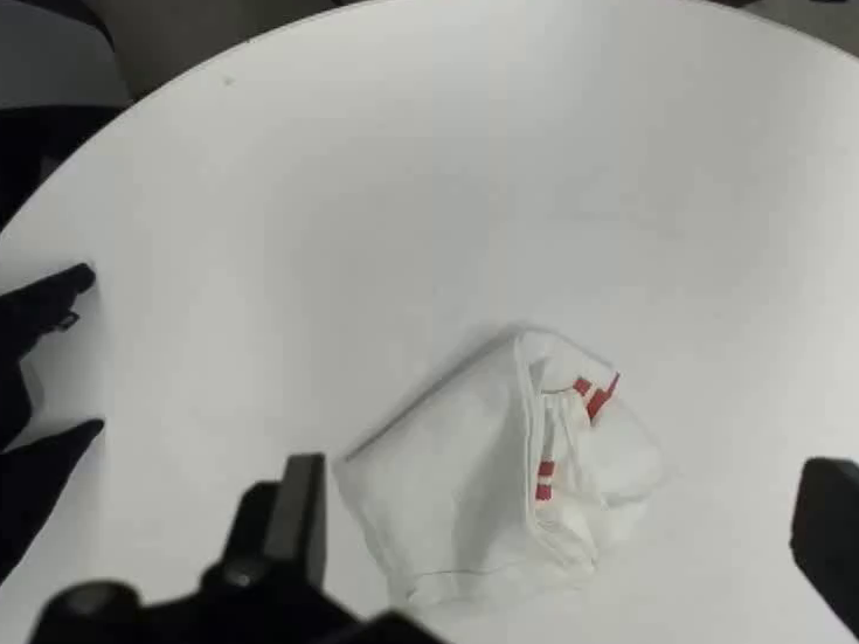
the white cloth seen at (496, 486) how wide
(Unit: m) approx. 0.207 m
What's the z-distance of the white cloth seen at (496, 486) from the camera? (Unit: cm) approx. 60.2 cm
